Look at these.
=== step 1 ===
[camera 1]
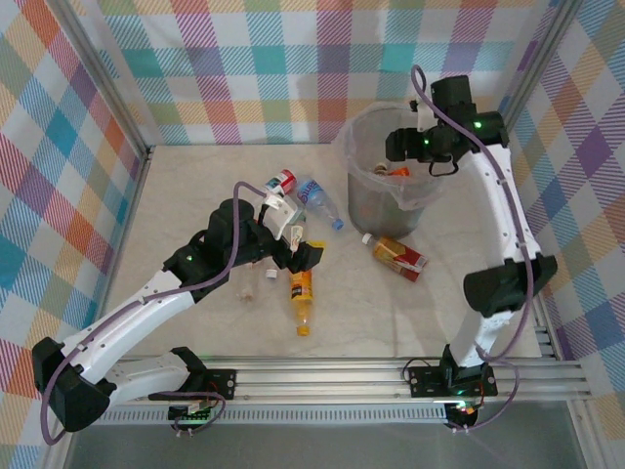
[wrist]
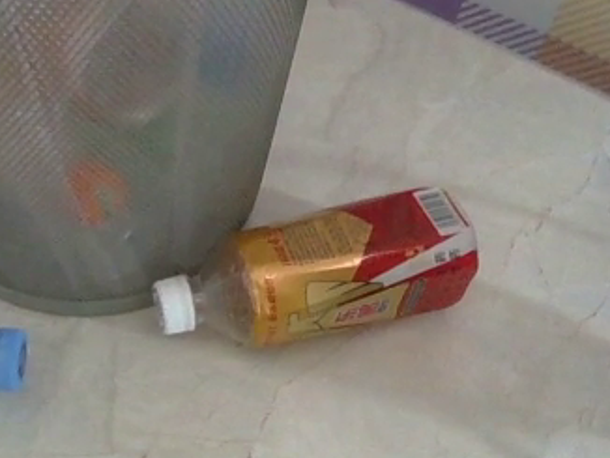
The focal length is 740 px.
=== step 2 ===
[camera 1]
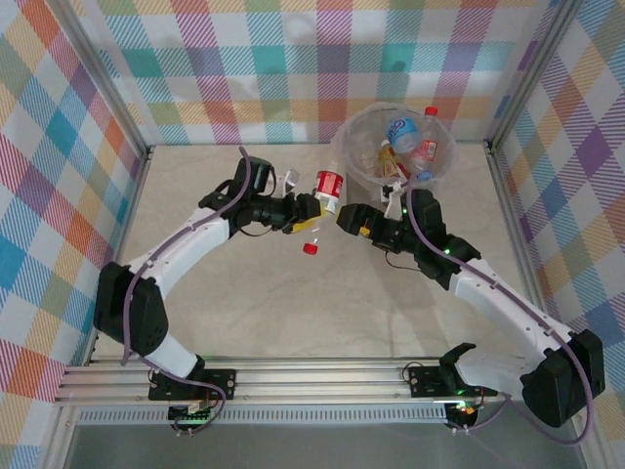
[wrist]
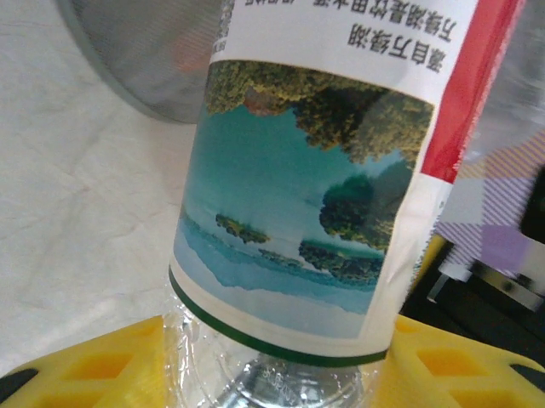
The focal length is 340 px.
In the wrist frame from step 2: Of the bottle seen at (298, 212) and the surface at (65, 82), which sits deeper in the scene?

surface at (65, 82)

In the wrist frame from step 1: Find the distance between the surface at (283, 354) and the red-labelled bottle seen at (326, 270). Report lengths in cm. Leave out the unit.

6.6

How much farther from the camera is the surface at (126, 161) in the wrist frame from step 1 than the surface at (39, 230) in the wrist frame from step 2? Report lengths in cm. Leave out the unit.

9.5

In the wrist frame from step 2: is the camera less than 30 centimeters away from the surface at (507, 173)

no

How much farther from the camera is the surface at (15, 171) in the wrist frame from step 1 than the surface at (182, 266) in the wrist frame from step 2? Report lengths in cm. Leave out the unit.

25.6

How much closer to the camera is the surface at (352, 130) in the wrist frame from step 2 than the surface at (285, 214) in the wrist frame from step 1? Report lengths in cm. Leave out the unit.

44.6

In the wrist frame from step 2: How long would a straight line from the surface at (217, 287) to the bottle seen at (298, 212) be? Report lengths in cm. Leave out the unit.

2.0

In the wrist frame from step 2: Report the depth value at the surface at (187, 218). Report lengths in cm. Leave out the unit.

6.6

